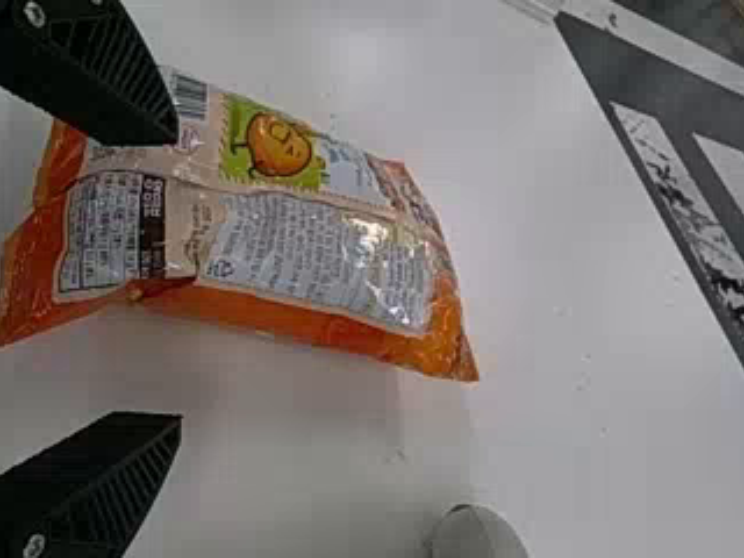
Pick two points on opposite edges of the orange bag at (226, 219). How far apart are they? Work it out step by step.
Physical span ≈ 19.9 cm
Opposite edges: (35, 207), (441, 233)
Span in pixels = √((441 - 35)² + (233 - 207)²) = 407 px
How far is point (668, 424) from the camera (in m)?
0.375
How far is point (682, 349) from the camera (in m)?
0.431
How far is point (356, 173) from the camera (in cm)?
27.3
